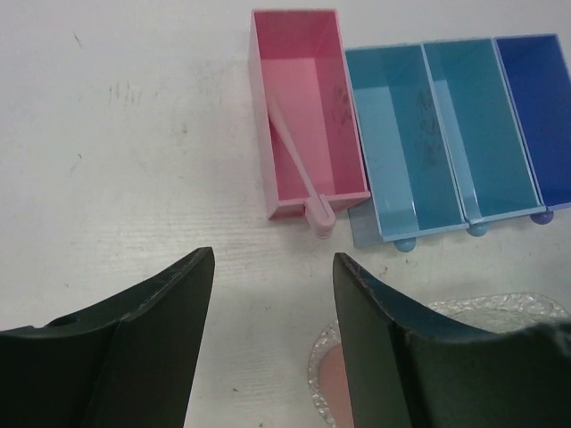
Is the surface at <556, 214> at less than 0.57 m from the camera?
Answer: yep
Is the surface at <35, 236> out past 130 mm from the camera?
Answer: yep
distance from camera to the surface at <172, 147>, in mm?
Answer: 330 mm
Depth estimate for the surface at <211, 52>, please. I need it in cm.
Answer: 35.1 cm
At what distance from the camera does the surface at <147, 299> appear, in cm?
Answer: 9.0 cm
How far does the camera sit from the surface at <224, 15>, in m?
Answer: 0.360 m
